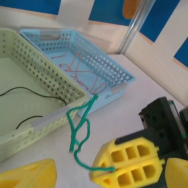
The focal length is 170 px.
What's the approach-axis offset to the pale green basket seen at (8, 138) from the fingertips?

116 millimeters.

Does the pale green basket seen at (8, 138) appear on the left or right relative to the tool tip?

Left.

